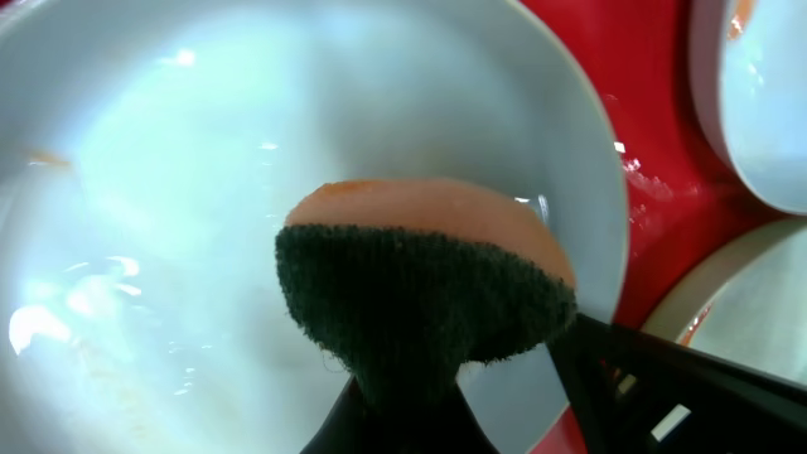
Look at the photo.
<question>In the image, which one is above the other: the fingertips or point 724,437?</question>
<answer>The fingertips.</answer>
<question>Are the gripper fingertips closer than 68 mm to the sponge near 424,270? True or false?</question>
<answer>True.</answer>
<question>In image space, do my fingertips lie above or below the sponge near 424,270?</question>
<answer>Below.</answer>
